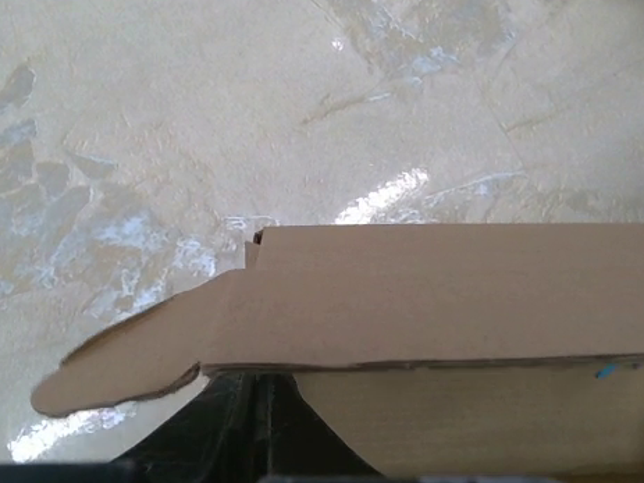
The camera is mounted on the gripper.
In this image, the depth of the spot at pixel 488,468 is roughly 21.8 cm.
The camera is separated from the spot at pixel 10,208 by 23.6 cm.
The distance of the spot at pixel 515,159 from the spot at pixel 10,208 is about 23.3 cm.
The z-distance from the camera to the spot at pixel 515,159 is 26.2 cm.
The range from the camera to the spot at pixel 547,396 is 22.3 cm.
The z-distance from the camera to the spot at pixel 575,460 is 22.1 cm.
The vector from the spot at pixel 488,468 to the spot at pixel 21,348 has a length of 20.2 cm.
From the lens, the spot at pixel 21,348 is about 22.2 cm away.
